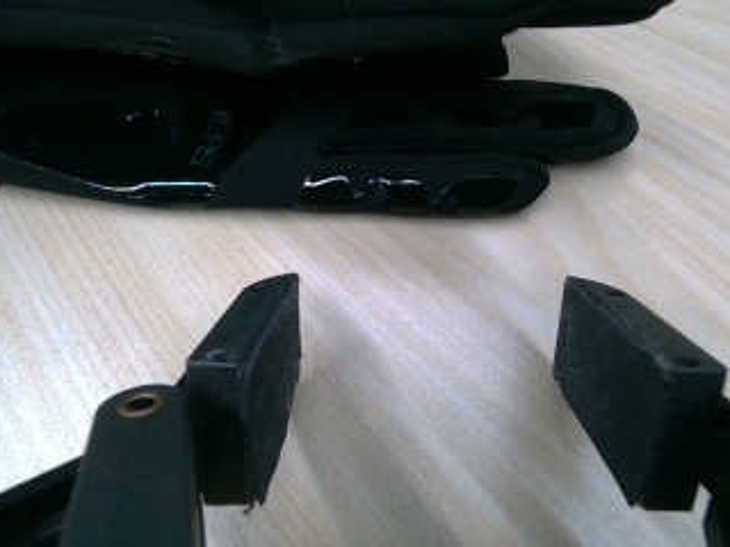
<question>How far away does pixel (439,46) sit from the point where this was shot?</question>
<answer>~11.0cm</answer>
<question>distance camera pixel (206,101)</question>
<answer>~14.5cm</answer>
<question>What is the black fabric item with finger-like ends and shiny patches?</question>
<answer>It looks like a black glove with glossy grip patches.</answer>
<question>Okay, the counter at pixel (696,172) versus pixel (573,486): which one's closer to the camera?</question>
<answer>Pixel (573,486)</answer>
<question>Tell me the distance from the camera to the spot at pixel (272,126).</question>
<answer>~14.0cm</answer>
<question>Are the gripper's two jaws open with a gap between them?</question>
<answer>Yes, the two jaws are apart with an empty gap between them.</answer>
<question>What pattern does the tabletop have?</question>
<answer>The tabletop has a pale wood-grain pattern of fine streaks.</answer>
